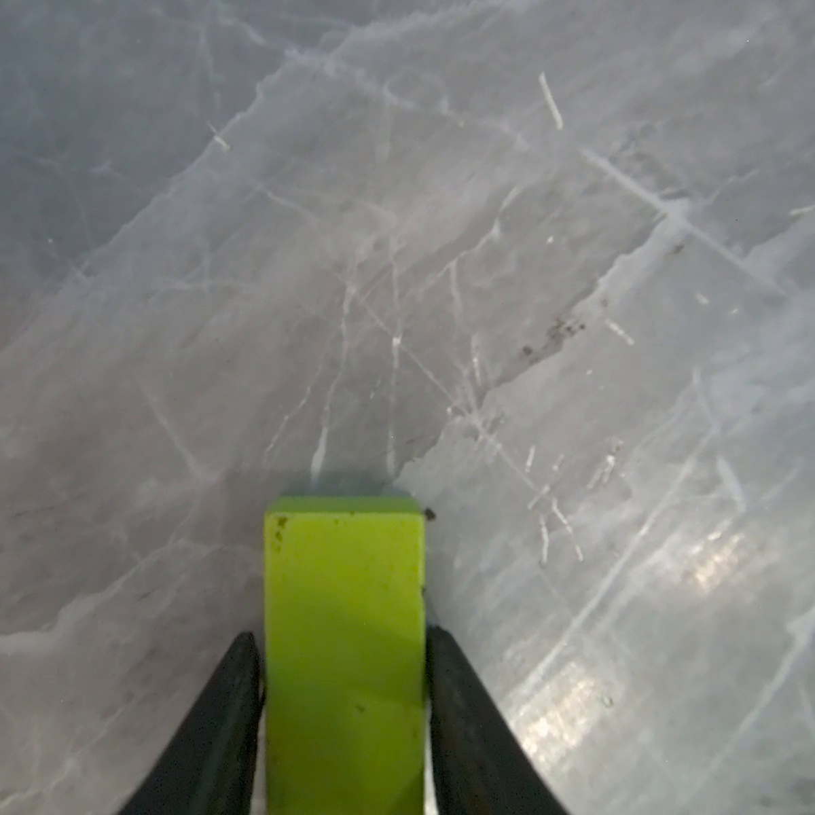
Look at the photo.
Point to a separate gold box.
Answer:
Separate gold box not found
lime-green block visible?
Answer:
Yes
